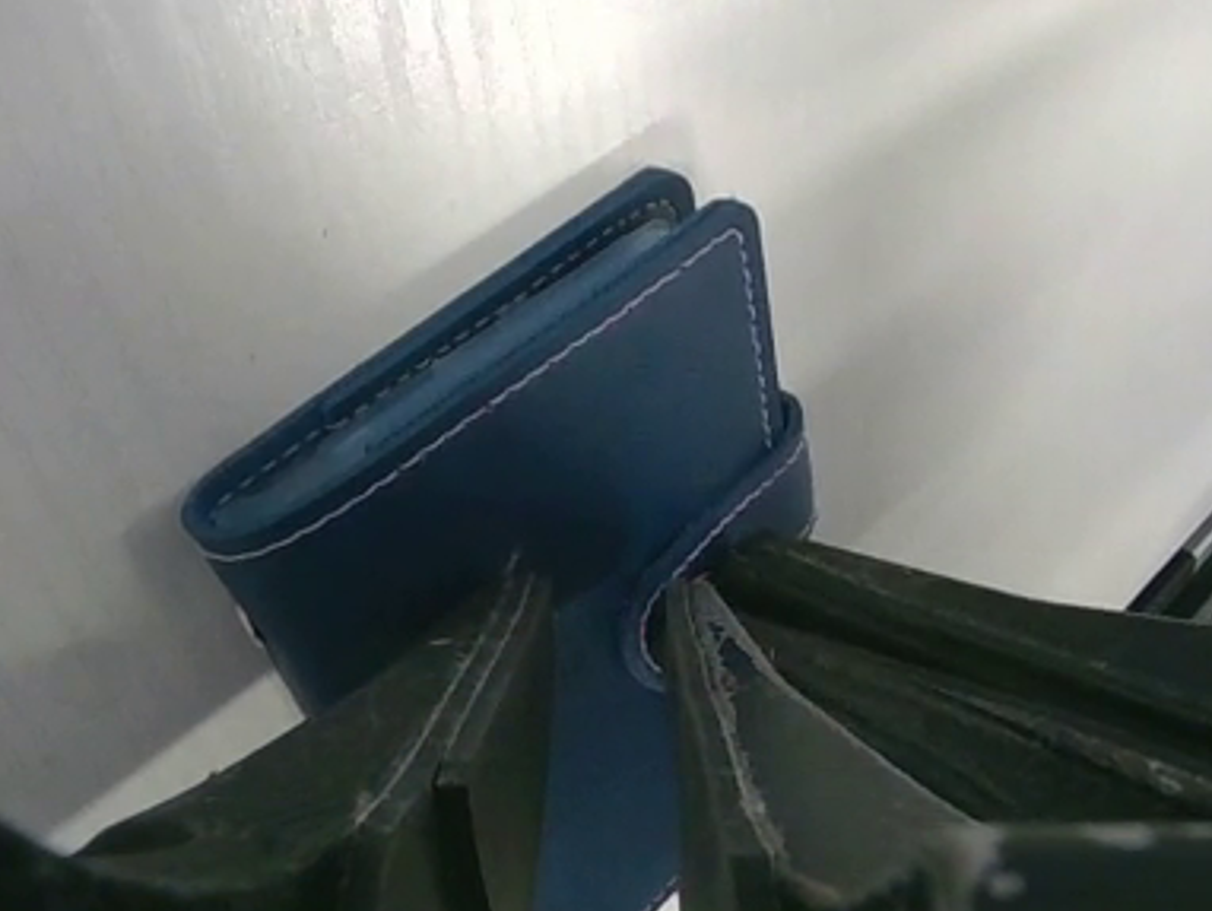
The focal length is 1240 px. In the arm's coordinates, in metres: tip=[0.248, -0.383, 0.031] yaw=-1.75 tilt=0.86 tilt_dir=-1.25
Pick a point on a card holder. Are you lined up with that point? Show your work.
Card holder: at (591, 426)
Where the gripper would land if lowered vertically: (533, 544)
Error right in the image ≈ 0.011 m
Error up in the image ≈ 0.013 m
Image right, in the arm's axes = (cos(yaw), sin(yaw)) = (cos(-1.75), sin(-1.75)) = (-0.178, -0.984)
Image up, in the arm's axes = (-sin(yaw), cos(yaw)) = (0.984, -0.178)
Move = error right · image right + error up · image up = 0.011 · (-0.178, -0.984) + 0.013 · (0.984, -0.178) = (0.011, -0.013) m
Goal = tip + move = (0.248, -0.383) + (0.011, -0.013) = (0.259, -0.396) m
Length of the move = √(0.011² + (-0.013)²) = 0.017 m
Lined up (within 0.02 m)? 0.017 < 0.02, so yes
